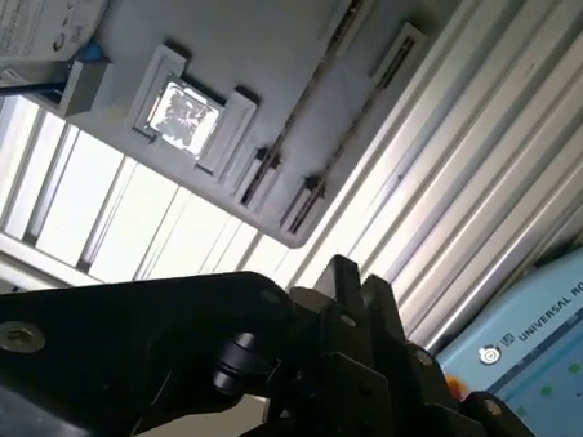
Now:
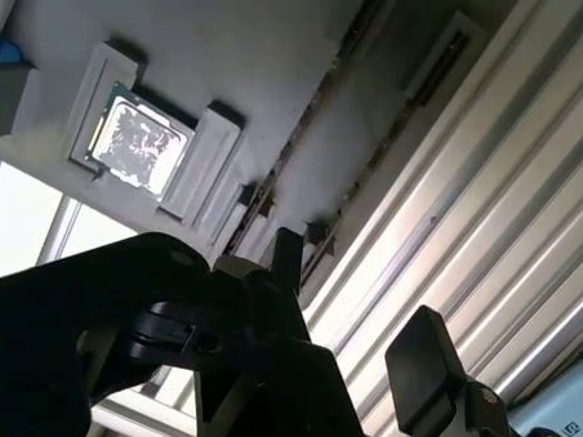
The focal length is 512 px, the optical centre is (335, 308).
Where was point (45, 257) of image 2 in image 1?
[106, 204]
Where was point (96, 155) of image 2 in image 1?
[152, 124]
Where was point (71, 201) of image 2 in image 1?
[130, 160]
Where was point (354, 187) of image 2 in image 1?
[338, 149]
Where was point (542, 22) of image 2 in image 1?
[471, 30]
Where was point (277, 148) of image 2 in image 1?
[283, 120]
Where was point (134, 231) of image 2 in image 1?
[175, 184]
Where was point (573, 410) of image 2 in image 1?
[508, 323]
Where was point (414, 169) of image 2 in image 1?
[383, 137]
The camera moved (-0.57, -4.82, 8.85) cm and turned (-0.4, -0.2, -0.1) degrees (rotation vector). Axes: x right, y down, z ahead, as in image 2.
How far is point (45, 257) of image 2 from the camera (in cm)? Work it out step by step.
Match in image 1: (106, 204)
Lens distortion: small
Without the rotation = (106, 204) rotated by (0.4, 0.2, 0.1) degrees = (108, 200)
Parallax in x = 108 − 45 = 63 px
Pixels from centre = 108 − 335 = -227 px
Depth = (focal length × move right − pixels from centre × move ahead) ÷ parallax = (512 × (-0.57) − (-227) × 8.85) ÷ 63 = (-291.84 − (-2008.95)) ÷ 63 = 1717.11 ÷ 63 = 27.3 cm
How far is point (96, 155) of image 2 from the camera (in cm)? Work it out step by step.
Match in image 1: (152, 124)
Lens distortion: small
Without the rotation = (152, 124) rotated by (0.4, 0.2, 0.1) degrees = (154, 120)
Parallax in x = 154 − 96 = 58 px
Pixels from centre = 154 − 335 = -181 px
Depth = (focal length × move right − pixels from centre × move ahead) ÷ parallax = (512 × (-0.57) − (-181) × 8.85) ÷ 58 = (-291.84 − (-1601.85)) ÷ 58 = 1310.01 ÷ 58 = 22.6 cm
